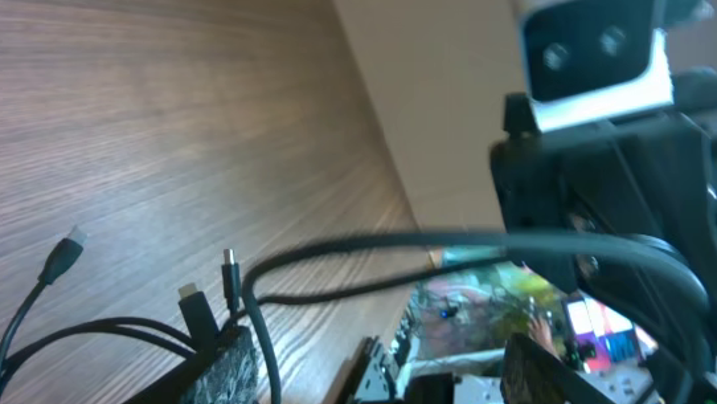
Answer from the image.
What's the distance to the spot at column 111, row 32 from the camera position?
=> Around 0.399 metres.
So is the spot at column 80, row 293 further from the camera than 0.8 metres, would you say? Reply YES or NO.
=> NO.
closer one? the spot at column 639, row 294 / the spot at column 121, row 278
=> The spot at column 639, row 294.
